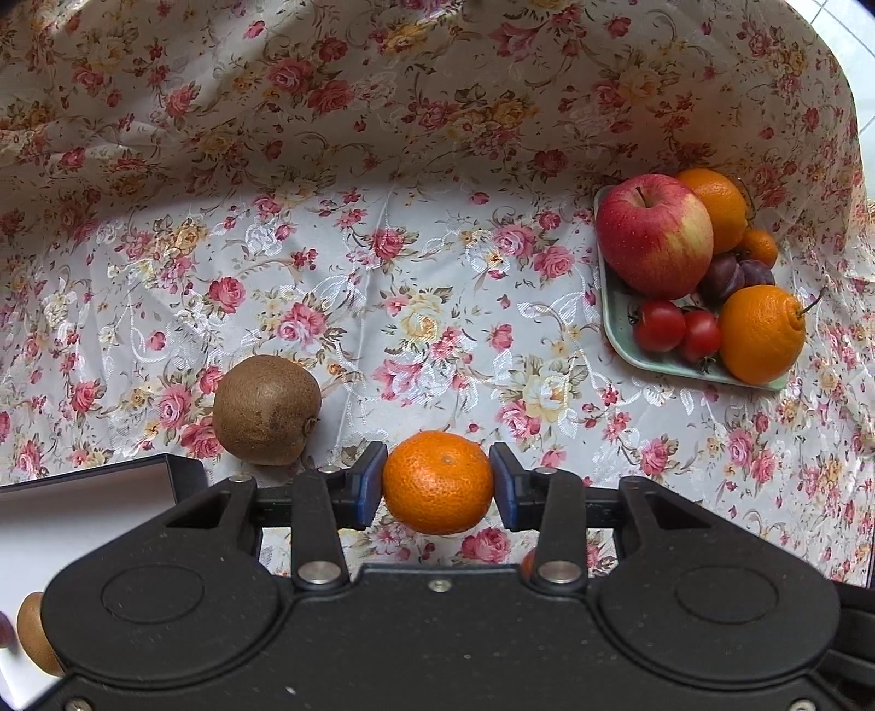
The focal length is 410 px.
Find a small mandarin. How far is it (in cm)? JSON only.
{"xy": [438, 484], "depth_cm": 11.9}
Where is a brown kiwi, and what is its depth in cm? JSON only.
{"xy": [267, 409], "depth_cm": 16.1}
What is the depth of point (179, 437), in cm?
18.3
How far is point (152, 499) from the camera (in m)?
0.168
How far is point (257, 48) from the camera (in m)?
0.161
